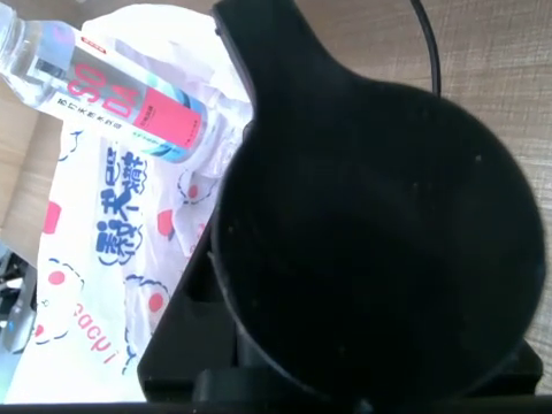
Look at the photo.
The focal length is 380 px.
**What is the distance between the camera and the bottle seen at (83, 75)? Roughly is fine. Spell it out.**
Two hundred twenty-six millimetres.

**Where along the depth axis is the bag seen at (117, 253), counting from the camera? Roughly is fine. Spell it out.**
Three hundred thirty-one millimetres.

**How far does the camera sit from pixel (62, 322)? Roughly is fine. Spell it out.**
Two hundred seventy-two millimetres.

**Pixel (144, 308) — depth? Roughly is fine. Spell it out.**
Three hundred forty-seven millimetres.

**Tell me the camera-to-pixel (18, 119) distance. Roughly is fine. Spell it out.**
Six hundred seventy-nine millimetres.

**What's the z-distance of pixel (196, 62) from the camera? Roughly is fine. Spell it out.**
Two hundred ninety millimetres.

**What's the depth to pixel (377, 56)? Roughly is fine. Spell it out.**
Two hundred fifty-nine millimetres.

